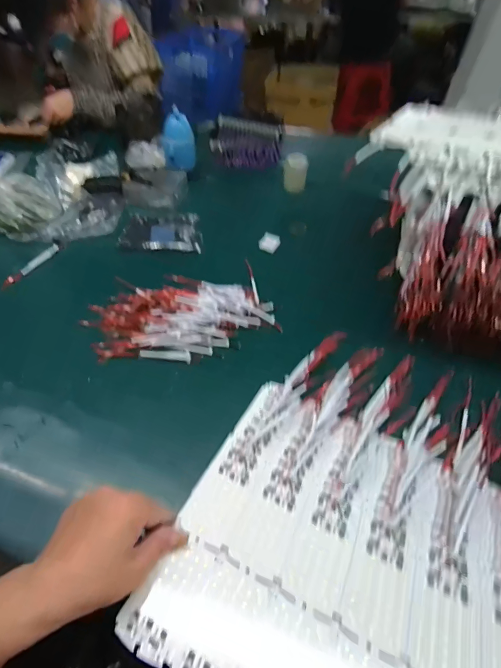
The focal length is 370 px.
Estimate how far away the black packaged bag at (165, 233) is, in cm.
79.7
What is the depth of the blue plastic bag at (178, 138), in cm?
94.8
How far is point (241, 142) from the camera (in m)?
0.980
